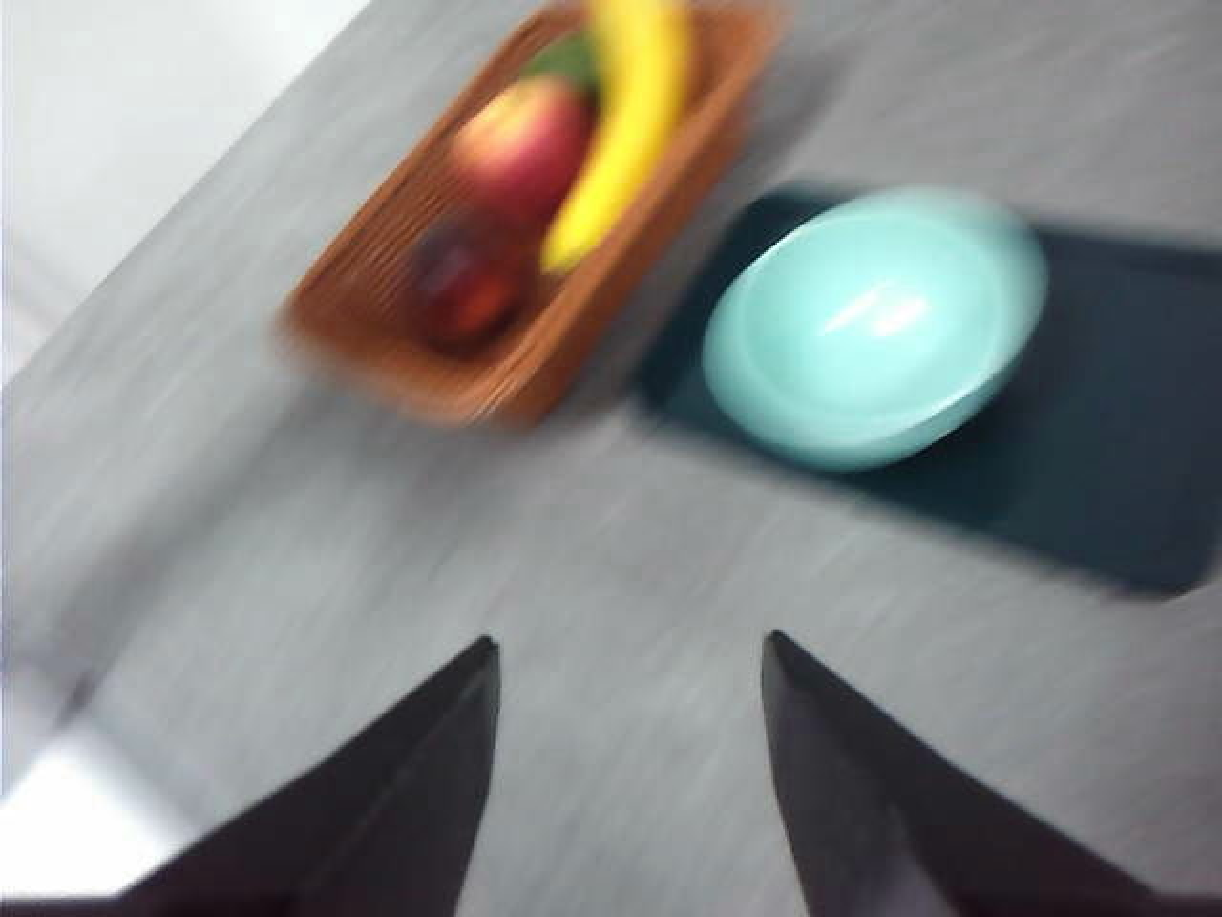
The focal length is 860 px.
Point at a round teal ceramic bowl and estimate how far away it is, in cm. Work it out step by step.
Position in the image: (888, 316)
Opposite edges: (742, 426), (1020, 224)
Size in pixels = √((1020 − 742)² + (426 − 224)²) = 344 px
Actual size ≈ 16.6 cm
Depth = focal length × actual size / size in pixels = 860 × 16.6 / 344 = 41.5 cm
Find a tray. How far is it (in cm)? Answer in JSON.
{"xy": [1089, 467], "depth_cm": 34.3}
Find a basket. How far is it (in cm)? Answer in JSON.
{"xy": [340, 314], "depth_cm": 51.6}
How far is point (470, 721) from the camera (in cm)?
10.4
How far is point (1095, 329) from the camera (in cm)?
37.4
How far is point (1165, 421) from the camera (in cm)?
34.1
